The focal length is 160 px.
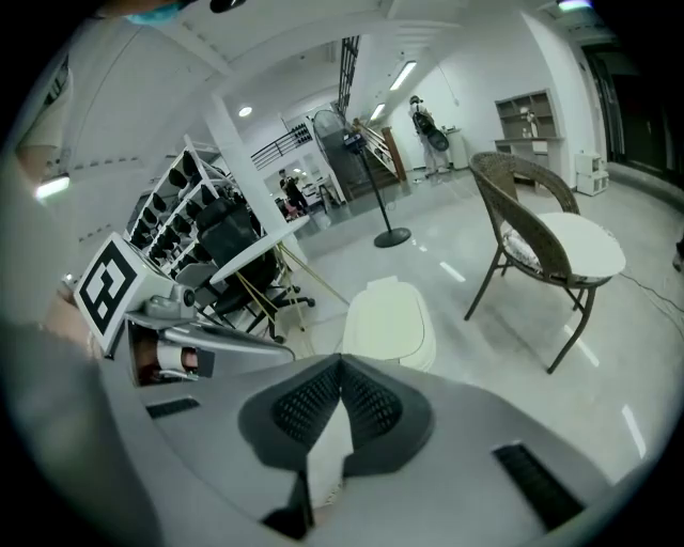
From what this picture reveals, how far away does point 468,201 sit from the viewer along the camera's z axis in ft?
5.50

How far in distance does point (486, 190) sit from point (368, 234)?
1.72 meters

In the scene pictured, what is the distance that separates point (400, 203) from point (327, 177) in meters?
1.94

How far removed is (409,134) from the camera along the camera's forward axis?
336.3 centimetres

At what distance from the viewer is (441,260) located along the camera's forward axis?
3.481 ft

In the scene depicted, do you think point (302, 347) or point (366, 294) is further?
point (302, 347)

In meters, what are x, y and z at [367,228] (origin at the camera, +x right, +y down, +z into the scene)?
(0.283, -0.539, 1.984)

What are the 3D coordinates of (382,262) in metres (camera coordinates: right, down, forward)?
(0.323, -0.073, 1.368)

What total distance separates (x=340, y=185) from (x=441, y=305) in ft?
10.41

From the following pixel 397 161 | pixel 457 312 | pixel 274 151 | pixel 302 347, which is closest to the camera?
pixel 457 312

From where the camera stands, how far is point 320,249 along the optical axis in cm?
210.2

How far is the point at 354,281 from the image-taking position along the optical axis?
4.278 feet

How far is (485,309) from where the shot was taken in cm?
62.8

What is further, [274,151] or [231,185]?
[274,151]

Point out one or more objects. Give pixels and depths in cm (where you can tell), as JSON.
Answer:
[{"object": "chair", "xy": [534, 239]}, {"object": "bin", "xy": [386, 318], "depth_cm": 38.6}]

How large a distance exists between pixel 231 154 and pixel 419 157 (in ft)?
14.50

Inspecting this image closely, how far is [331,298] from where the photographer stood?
1235 mm

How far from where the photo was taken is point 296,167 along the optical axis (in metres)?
5.04
